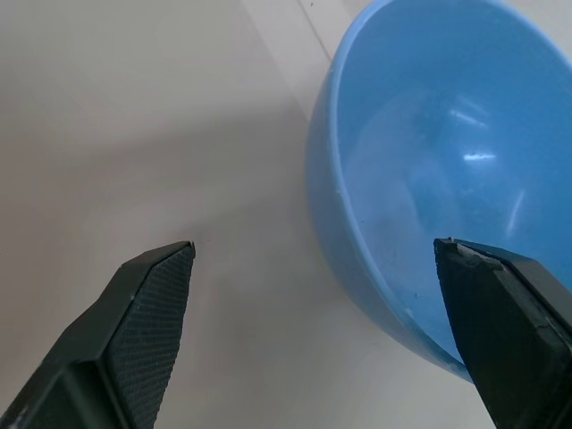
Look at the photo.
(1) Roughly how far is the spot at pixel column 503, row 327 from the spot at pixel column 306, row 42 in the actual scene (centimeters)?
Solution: 15.4 cm
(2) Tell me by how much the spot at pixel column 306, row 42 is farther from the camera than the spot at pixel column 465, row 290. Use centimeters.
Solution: 8.9 cm
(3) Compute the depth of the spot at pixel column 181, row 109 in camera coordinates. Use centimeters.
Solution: 13.6 cm
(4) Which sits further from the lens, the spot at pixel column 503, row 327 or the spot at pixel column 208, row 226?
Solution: the spot at pixel column 208, row 226
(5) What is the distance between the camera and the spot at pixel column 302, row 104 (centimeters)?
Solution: 16.2 cm
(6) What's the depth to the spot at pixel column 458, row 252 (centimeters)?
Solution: 9.0 cm
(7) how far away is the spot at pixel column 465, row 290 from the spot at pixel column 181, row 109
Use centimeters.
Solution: 11.4 cm
